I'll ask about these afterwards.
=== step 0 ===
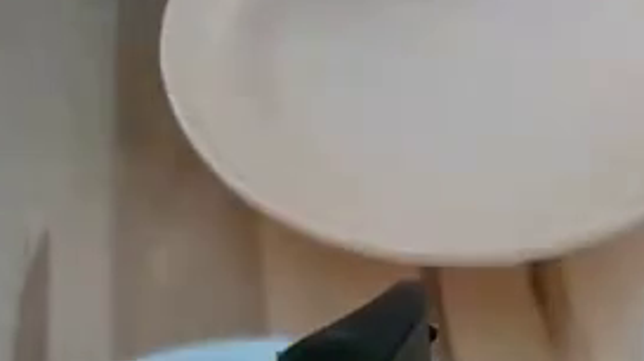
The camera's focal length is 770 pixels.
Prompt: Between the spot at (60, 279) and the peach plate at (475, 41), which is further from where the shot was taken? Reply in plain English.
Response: The peach plate at (475, 41), it's more distant.

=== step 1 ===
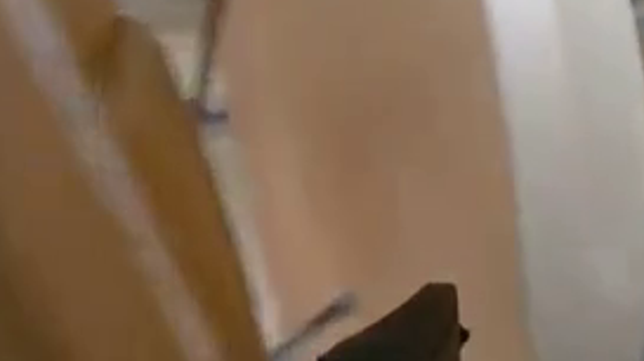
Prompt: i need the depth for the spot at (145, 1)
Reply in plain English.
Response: Roughly 29.8 cm from the viewpoint.

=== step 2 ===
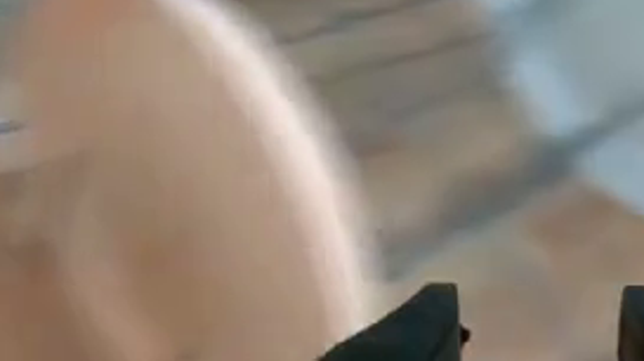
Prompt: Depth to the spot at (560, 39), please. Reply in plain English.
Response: About 42.3 cm.

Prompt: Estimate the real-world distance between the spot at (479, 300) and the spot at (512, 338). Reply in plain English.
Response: Looks like 3.0 cm.

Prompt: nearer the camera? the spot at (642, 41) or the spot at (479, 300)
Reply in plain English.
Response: Going with the spot at (642, 41).

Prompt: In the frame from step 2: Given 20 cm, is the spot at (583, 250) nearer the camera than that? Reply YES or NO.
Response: NO

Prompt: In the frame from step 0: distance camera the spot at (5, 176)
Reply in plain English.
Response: Looks like 26.7 cm.

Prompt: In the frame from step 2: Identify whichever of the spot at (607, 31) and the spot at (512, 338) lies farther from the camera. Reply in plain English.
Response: Farther: the spot at (512, 338)

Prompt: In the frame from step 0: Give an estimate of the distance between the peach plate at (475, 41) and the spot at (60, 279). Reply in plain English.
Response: roughly 16.3 cm

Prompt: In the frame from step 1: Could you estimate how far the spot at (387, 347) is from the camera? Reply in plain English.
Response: Roughly 8.2 cm.

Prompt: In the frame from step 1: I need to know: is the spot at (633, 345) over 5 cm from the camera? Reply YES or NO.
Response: YES

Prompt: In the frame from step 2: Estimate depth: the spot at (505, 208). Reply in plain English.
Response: 49.7 cm, roughly.

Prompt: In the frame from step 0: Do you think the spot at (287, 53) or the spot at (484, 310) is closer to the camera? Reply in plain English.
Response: The spot at (484, 310), I think.

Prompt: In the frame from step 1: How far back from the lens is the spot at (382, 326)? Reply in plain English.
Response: The camera is 8.9 cm from the spot at (382, 326).

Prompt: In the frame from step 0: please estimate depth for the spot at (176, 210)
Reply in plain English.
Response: 25.3 cm.

